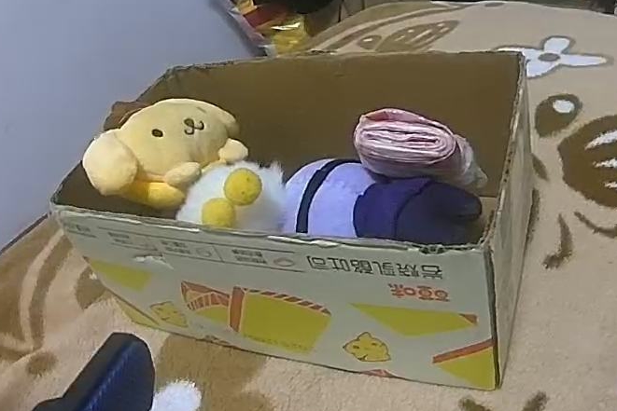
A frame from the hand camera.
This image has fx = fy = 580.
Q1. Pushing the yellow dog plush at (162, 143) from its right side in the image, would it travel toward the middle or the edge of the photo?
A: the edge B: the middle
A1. A

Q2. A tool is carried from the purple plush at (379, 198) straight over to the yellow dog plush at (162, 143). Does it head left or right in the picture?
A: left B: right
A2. A

